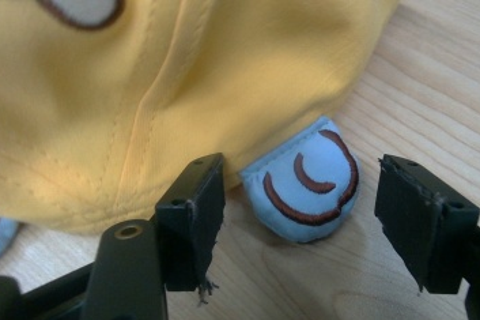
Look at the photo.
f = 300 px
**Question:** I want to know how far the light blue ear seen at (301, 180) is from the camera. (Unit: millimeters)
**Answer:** About 111 millimeters

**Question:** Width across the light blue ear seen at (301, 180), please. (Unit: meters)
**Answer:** About 0.042 meters

